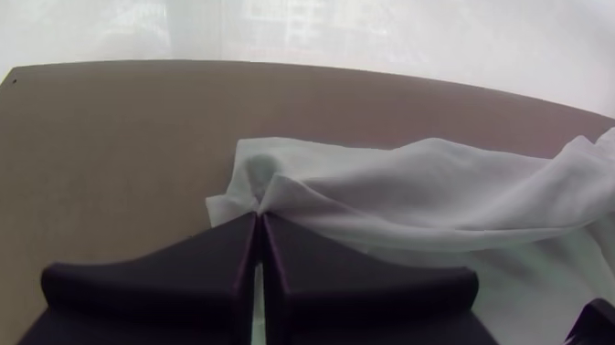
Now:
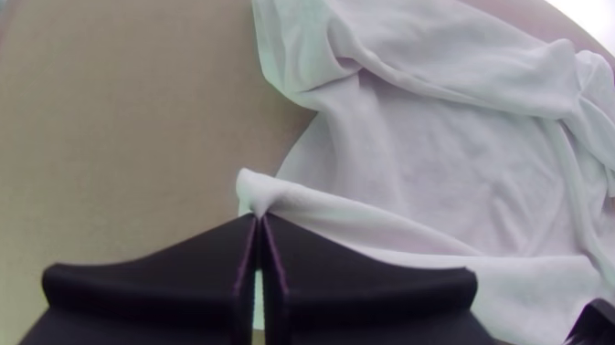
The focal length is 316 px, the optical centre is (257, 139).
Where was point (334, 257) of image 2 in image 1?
on the gripper
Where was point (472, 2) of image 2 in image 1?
[488, 149]
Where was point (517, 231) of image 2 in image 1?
out of view
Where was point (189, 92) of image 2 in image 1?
out of view
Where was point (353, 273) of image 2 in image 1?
on the gripper
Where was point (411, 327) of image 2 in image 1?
on the gripper
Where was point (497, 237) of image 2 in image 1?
out of view
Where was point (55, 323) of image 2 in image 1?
on the gripper
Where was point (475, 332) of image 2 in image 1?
on the gripper
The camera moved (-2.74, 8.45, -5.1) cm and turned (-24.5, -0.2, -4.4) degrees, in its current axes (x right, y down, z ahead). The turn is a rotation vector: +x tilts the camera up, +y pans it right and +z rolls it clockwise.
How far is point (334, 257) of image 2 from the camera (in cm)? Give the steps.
In image 1: it moves with the camera, so can't triangulate
Estimated depth: about 6.2 cm
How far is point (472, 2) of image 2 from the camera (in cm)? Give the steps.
In image 1: (488, 149)
Lens distortion: too large to triangulate
Estimated depth: about 27.9 cm
